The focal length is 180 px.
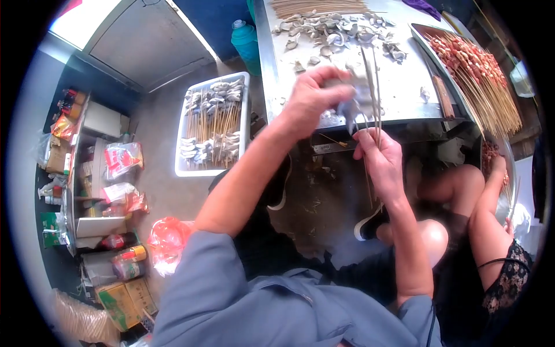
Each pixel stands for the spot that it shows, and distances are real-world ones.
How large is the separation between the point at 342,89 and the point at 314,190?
2.001 ft

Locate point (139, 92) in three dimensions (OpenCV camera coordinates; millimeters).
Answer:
(-1103, -689, 978)

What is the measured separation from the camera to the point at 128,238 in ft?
2.99

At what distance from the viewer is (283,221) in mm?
802

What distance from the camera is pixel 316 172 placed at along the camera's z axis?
789mm

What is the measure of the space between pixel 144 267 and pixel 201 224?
125.5 cm

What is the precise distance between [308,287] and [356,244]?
0.51 m

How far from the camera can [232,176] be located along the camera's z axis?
10.44 inches

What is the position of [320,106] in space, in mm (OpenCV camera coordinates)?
(56, -91, 209)

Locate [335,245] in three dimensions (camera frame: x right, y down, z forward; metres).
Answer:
(0.266, 0.304, 0.724)

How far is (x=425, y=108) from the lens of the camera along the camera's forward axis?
0.26 meters

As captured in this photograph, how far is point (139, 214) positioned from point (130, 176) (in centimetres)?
29.2

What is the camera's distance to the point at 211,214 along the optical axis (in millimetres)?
266

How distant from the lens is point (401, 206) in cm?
21.6

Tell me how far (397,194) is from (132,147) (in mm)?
1459

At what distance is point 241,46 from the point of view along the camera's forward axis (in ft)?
2.18

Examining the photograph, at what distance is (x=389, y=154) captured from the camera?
0.730 ft
